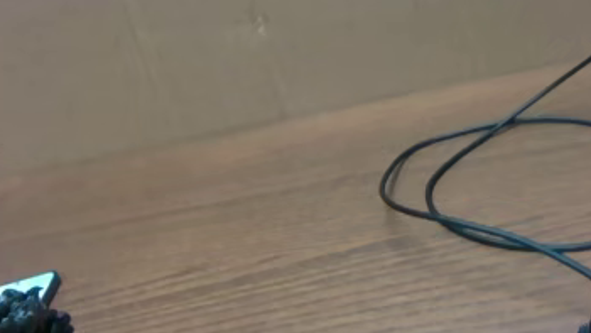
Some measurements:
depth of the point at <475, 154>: 466 mm.
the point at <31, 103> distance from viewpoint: 712 mm.
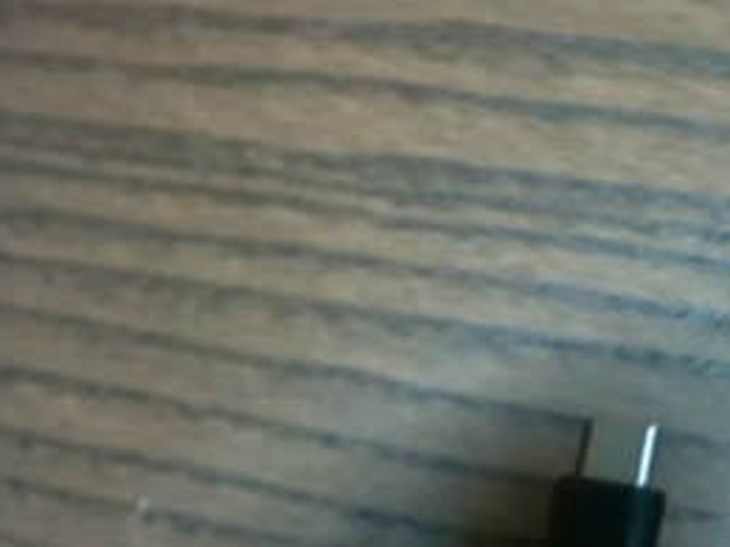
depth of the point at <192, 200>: 127 mm.
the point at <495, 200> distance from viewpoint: 117 mm.
